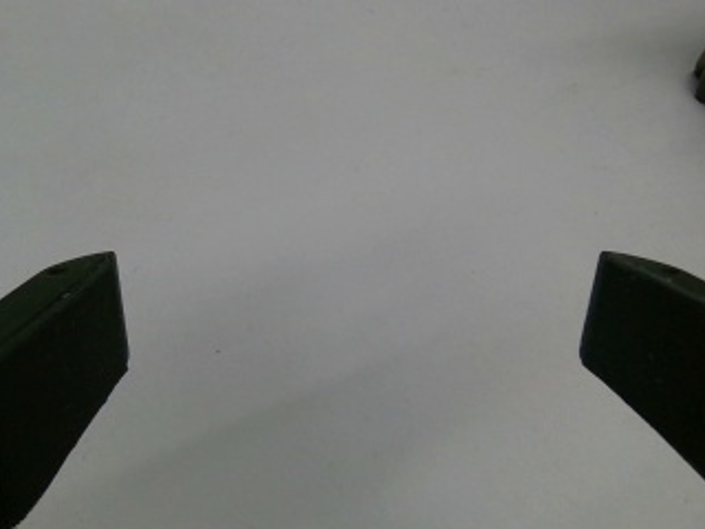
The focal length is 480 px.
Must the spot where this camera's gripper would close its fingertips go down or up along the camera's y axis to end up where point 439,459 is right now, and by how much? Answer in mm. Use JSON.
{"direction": "down", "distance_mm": 73}

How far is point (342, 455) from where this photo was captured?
18.1 centimetres

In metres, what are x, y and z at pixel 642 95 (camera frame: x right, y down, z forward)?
(0.177, -0.103, 0.303)

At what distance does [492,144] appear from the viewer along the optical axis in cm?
26.5

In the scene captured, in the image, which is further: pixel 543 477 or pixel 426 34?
pixel 426 34

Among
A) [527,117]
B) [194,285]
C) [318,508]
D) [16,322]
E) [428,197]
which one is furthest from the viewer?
[527,117]

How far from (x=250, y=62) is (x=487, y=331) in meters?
0.191

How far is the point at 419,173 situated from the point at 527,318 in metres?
0.088

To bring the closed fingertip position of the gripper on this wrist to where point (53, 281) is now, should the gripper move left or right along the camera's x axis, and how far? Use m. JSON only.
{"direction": "left", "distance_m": 0.053}

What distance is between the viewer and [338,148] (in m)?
0.247

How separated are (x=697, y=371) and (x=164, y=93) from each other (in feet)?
0.826

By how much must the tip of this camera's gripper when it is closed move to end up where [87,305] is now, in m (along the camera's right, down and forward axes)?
(-0.047, 0.005, -0.035)

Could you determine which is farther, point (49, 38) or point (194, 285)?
point (49, 38)

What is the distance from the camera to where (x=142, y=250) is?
0.671 ft

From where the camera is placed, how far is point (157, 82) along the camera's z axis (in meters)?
0.249

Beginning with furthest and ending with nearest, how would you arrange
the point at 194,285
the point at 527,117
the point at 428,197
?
the point at 527,117
the point at 428,197
the point at 194,285

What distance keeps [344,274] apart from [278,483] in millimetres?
90

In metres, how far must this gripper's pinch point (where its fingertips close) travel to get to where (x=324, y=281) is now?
0.102

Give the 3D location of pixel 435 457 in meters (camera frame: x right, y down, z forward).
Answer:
(0.031, 0.074, 0.186)

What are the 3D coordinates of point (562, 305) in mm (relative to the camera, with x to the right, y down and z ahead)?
(96, 19, 226)

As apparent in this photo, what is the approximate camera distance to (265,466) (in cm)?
17.4

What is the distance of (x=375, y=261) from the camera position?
8.70 inches

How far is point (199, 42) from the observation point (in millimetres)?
266

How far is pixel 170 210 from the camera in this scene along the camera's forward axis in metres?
0.216

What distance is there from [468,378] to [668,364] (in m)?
0.126

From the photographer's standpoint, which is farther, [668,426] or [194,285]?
[194,285]

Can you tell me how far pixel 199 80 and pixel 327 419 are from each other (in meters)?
0.189
